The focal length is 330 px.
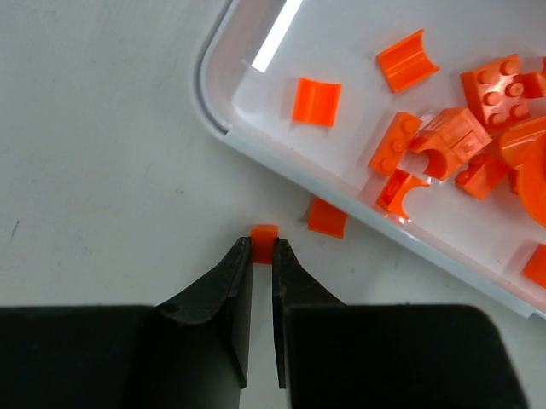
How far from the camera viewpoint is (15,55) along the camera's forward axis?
135mm

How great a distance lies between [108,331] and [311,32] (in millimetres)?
125

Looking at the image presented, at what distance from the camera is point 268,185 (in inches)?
5.70

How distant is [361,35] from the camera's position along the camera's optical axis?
124 mm

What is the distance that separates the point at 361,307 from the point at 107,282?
15.5 centimetres

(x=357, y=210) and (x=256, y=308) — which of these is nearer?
(x=357, y=210)

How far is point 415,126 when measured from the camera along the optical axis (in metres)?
0.12

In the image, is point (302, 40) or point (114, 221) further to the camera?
point (114, 221)

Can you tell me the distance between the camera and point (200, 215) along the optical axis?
5.87 inches

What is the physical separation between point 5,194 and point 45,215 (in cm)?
2.0

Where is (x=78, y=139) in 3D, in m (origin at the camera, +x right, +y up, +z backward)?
(-0.085, 0.030, -0.143)

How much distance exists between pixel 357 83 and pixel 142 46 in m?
0.09

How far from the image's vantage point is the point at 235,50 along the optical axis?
12.2 cm

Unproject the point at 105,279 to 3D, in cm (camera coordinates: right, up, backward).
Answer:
(-8.1, -3.4, -15.8)

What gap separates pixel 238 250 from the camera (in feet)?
0.41

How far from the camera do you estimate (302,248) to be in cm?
15.1

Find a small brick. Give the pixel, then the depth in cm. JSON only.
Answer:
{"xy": [264, 233], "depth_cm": 14.6}

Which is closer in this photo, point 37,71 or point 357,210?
point 357,210
